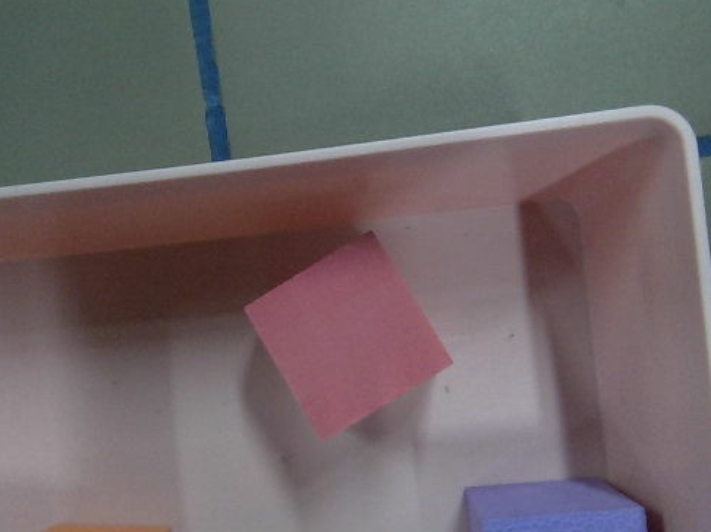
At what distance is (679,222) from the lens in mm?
234

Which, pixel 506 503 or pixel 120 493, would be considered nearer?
pixel 506 503

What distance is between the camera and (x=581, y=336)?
1.053 ft

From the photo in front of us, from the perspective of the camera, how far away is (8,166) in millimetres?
345

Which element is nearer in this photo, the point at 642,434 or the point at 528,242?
the point at 642,434

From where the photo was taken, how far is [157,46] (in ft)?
1.14

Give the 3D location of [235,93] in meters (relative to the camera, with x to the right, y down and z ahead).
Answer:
(-0.061, -0.087, 0.343)

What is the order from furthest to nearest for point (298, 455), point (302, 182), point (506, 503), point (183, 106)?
point (183, 106)
point (298, 455)
point (506, 503)
point (302, 182)

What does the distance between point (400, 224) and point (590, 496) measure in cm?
14.6

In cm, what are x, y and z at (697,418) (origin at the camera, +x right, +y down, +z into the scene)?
(11.5, 5.2, 23.2)

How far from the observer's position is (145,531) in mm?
314

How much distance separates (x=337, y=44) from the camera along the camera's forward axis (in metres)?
0.34

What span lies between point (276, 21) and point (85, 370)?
199 mm

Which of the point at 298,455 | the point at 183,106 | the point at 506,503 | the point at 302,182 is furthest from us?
the point at 183,106

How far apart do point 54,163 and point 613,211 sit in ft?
0.88

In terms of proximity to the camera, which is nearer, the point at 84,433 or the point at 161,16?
the point at 84,433

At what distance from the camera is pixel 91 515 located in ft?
1.06

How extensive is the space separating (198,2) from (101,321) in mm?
170

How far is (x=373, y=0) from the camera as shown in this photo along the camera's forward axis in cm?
34.4

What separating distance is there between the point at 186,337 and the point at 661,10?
0.912 ft

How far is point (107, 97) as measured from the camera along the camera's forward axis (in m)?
0.35

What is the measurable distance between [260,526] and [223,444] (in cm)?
4.3

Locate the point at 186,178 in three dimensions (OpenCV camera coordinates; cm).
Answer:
(-5.9, -3.1, 23.7)
